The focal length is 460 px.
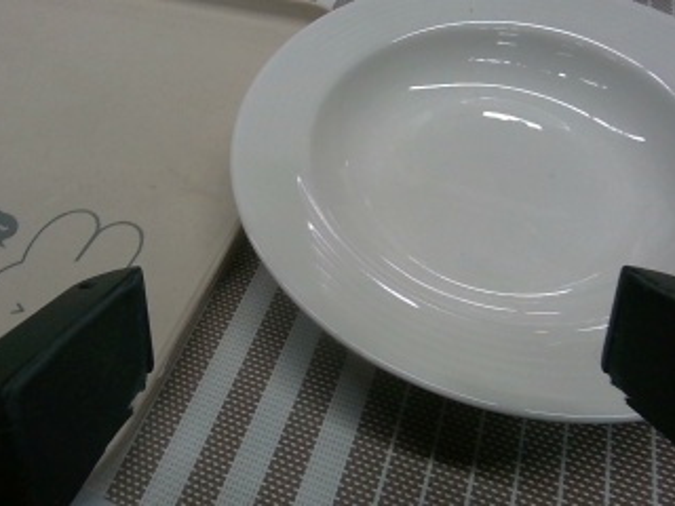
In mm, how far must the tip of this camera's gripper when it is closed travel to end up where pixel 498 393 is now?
49

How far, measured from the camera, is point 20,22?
27.6 cm

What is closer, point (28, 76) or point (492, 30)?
point (492, 30)

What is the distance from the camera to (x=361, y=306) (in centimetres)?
14.1

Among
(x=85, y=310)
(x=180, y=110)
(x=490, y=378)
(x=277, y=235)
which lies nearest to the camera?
(x=85, y=310)

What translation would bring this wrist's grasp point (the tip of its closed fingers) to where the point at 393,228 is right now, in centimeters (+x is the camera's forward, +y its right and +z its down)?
(7.2, 1.5, -1.6)

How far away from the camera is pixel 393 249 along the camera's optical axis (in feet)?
0.588

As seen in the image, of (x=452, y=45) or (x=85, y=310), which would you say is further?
(x=452, y=45)

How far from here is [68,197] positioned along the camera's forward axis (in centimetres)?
20.3

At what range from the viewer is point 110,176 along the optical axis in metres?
0.209

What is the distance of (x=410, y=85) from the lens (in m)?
0.219

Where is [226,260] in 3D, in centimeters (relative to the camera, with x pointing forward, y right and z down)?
(17.9, -4.3, 0.3)

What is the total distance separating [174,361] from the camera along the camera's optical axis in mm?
163

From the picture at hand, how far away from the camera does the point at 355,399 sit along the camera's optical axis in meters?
0.156

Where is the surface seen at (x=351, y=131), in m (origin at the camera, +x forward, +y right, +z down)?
(0.203, 0.006, -0.054)

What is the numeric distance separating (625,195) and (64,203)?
242mm

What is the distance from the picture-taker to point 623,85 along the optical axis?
0.679 ft

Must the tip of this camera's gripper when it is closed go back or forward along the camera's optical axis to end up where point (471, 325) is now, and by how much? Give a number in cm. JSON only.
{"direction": "forward", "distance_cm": 2.9}

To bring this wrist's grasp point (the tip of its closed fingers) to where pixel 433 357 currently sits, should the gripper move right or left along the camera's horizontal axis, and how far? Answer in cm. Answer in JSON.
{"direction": "right", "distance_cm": 2.0}

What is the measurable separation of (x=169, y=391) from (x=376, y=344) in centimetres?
7.8

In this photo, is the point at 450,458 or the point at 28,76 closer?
the point at 450,458

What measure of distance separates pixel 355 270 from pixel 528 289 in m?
0.069

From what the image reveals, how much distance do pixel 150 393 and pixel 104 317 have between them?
92mm

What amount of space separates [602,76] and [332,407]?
0.626 feet

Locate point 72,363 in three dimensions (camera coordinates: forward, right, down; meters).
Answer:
(0.065, -0.038, 0.016)

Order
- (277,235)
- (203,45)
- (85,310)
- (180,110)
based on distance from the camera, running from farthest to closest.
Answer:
(203,45), (180,110), (277,235), (85,310)

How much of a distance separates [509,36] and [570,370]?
16.4 centimetres
